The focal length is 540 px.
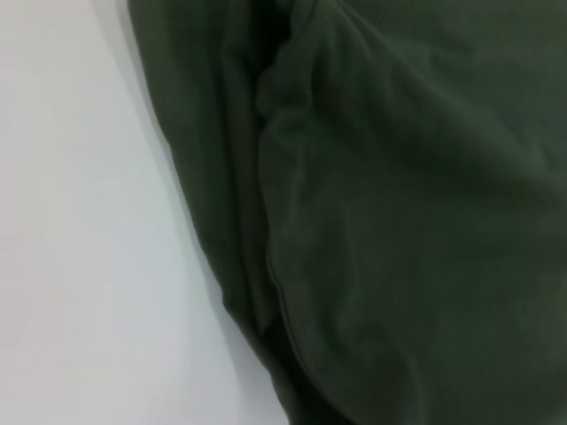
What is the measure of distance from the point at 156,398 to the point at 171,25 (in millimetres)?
148

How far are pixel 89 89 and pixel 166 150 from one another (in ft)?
0.12

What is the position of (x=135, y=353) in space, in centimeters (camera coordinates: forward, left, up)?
(20.2, 5.3, -5.1)

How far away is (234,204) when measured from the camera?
0.734 ft

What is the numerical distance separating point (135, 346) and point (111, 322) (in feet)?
0.04

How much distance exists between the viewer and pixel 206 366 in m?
0.21

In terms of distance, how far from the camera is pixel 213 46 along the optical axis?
22.6cm

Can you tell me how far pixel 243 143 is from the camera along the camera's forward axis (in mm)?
228

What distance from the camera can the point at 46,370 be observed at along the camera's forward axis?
188 mm

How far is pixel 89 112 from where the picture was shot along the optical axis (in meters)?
0.21

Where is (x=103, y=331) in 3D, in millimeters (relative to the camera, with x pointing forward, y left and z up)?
(198, 63, -42)

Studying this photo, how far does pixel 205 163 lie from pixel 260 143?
0.03m

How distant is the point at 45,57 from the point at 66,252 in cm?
7.4

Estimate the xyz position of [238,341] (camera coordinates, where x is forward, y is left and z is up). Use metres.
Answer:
(0.222, 0.016, -0.052)

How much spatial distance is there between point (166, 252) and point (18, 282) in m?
0.05

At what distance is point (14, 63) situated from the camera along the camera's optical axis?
0.649ft

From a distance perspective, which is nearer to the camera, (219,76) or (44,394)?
(44,394)

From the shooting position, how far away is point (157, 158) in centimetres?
21.7

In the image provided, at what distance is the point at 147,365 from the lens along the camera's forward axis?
203 millimetres
